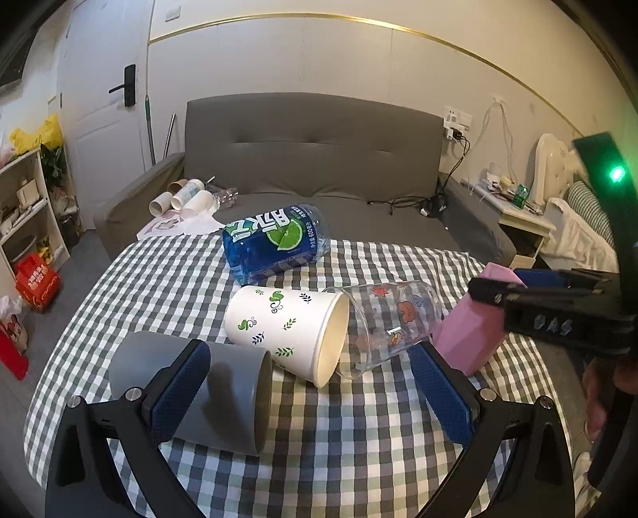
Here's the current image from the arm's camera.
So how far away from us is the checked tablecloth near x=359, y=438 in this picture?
14.8 centimeters
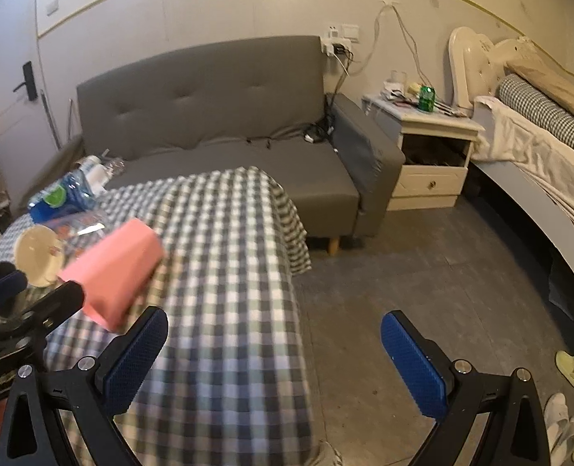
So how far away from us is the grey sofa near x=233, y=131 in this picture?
100.2 centimeters
